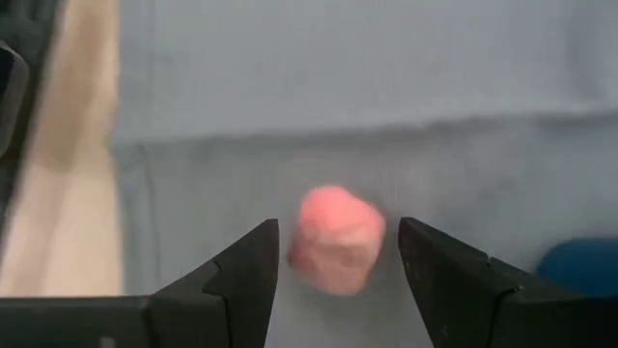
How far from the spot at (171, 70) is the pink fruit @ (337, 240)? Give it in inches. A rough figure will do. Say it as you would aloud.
Four inches.
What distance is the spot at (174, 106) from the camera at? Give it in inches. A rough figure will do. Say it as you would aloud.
Five inches.
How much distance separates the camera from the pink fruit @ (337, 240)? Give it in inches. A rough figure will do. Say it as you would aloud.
Four inches.
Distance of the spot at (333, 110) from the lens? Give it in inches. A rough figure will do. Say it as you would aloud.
Five inches.
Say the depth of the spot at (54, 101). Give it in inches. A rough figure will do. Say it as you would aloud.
Five inches.
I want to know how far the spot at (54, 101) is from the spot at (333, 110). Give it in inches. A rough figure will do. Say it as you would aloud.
Five inches.
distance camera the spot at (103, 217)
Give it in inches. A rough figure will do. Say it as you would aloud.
Five inches.
